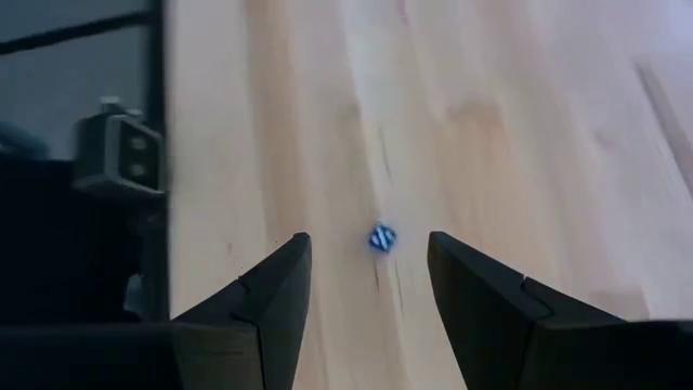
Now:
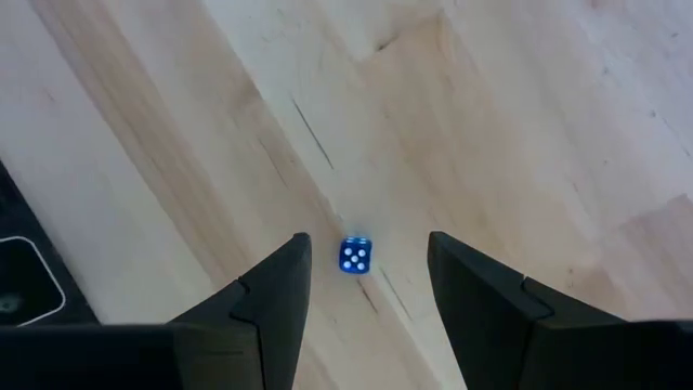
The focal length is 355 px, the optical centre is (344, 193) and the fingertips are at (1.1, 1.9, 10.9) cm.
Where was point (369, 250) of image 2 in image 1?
[395, 236]
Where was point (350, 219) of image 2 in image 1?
[388, 215]
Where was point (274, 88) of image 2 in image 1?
[371, 116]
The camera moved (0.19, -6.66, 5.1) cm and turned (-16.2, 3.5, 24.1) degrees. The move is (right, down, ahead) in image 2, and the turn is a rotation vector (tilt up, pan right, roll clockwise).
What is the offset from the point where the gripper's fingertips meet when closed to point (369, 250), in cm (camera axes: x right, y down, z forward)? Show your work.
In image 1: (395, 236)
Lens distortion: small
Without the rotation = (395, 236) rotated by (16.2, -3.5, -24.1) degrees = (366, 118)
Shift in y = 118 - 250 = -132 px
Pixels from centre = 118 - 193 = -75 px
Depth = (focal length * move down - pixels from centre * move ahead) / shift = (355 * (-6.66) - (-75) * 5.1) / (-132) = (-2364.3 - (-382.5)) / (-132) = -1981.8 / (-132) = 15.0 cm
Right of the camera = (x - centre x) * depth / focal length = (369 - 344) * 15.0 / 355 = 1.1 cm
Down from the camera = (y - centre y) * depth / focal length = (250 - 193) * 15.0 / 355 = 2.4 cm
From the fingertips = (right, down, depth) - fingertips = (1.1, 2.4, 15.0) - (1.1, 1.9, 10.9) = (0.0, 0.5, 4.1) cm
Between the fingers? no
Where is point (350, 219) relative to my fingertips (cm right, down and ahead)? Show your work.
In image 1: (388, 215)
Lens distortion: small
Without the rotation = (388, 215) rotated by (16.2, -3.5, -24.1) degrees = (352, 100)
Shift in y = 100 - 219 = -119 px
Pixels from centre = 100 - 193 = -93 px
Depth = (focal length * move down - pixels from centre * move ahead) / shift = (355 * (-6.66) - (-93) * 5.1) / (-119) = (-2364.3 - (-474.3)) / (-119) = -1890 / (-119) = 15.9 cm
Right of the camera = (x - centre x) * depth / focal length = (350 - 344) * 15.9 / 355 = 0.3 cm
Down from the camera = (y - centre y) * depth / focal length = (219 - 193) * 15.9 / 355 = 1.2 cm
From the fingertips = (right, down, depth) - fingertips = (0.3, 1.2, 15.9) - (1.1, 1.9, 10.9) = (-0.8, -0.7, 5.0) cm
Between the fingers? no
